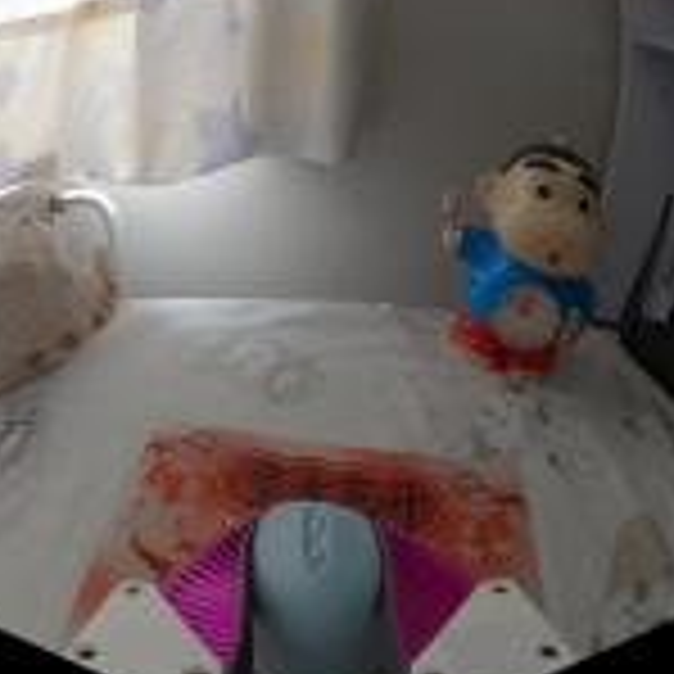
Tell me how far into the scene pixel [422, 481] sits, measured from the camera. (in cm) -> 24.3 cm.
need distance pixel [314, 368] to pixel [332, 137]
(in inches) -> 12.0 in.
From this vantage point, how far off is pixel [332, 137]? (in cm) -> 45.5 cm.
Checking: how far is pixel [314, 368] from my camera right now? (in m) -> 0.328 m.
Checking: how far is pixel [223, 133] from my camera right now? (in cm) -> 43.3 cm.
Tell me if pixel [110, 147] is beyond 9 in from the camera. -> Yes.
